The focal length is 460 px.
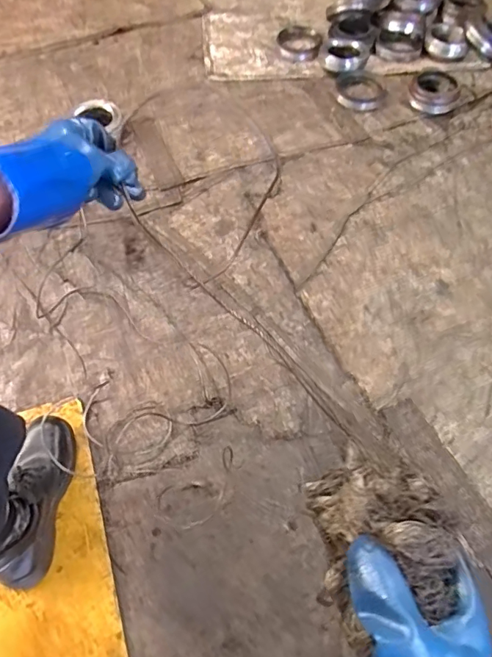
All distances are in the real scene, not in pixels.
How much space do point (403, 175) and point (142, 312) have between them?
0.778 meters

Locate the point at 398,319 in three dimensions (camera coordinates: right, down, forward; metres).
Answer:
(0.332, -0.020, 0.999)

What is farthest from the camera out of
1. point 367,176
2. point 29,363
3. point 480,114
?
point 480,114

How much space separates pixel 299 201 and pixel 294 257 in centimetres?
17.7

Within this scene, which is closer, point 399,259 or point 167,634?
point 167,634

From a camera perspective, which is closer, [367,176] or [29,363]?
[29,363]

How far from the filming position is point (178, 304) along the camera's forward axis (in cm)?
100.6

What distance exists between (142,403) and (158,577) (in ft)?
0.993

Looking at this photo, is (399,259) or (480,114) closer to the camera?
(399,259)

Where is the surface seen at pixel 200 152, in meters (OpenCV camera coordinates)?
(-0.122, -0.473, 1.235)

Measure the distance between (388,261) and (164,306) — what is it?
53.0 cm

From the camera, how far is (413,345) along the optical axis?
0.970 m

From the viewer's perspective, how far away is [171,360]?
93.8 cm

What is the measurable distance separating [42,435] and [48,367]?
0.168 metres

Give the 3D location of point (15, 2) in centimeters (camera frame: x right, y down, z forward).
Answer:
(-79.5, -112.1, 157.9)

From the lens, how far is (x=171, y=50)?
142.2 centimetres

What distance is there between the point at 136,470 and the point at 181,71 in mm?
1191

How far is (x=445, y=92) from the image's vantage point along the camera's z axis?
4.528ft

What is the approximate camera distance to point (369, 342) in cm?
97.1

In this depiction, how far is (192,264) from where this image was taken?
3.523ft

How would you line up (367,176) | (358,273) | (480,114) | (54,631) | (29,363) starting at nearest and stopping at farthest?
(54,631) → (29,363) → (358,273) → (367,176) → (480,114)

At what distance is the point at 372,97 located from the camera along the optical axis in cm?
135.3

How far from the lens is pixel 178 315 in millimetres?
993
